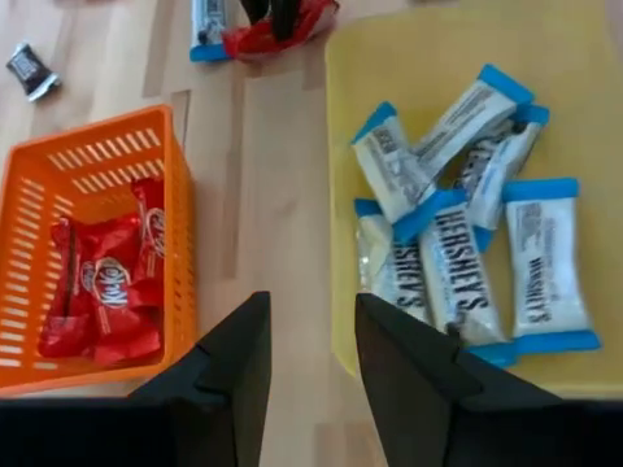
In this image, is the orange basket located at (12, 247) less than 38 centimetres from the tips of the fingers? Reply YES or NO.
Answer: YES
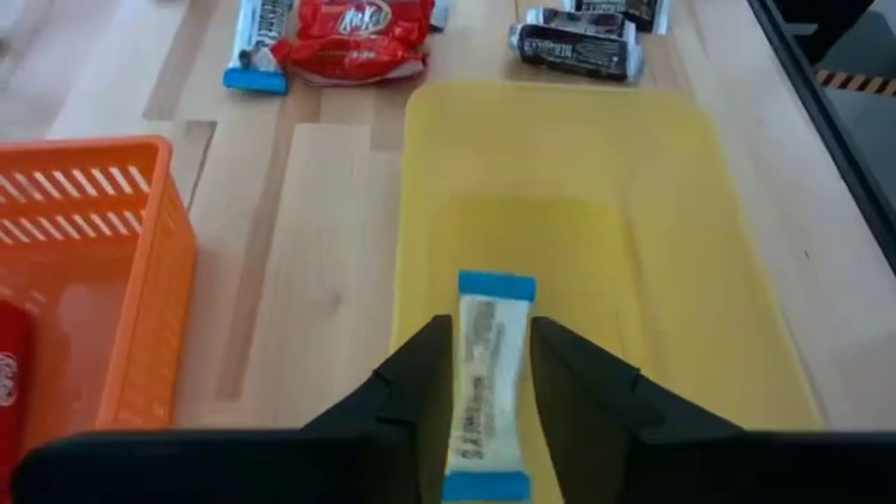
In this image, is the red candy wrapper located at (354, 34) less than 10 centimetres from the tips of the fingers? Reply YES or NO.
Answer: NO
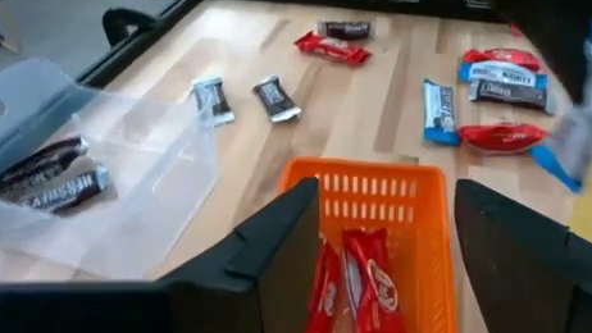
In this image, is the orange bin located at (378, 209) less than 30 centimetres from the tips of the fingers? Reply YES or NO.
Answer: YES
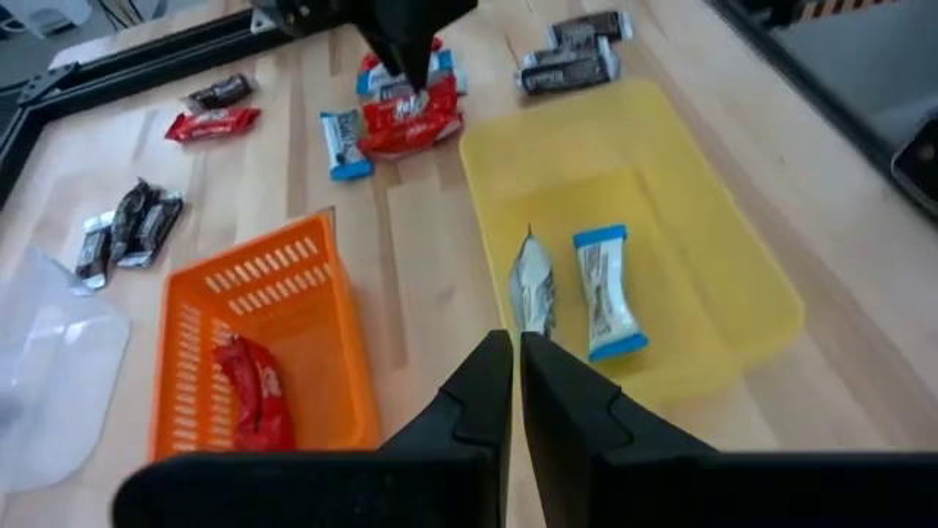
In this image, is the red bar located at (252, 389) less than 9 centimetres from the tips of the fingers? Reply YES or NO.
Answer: NO
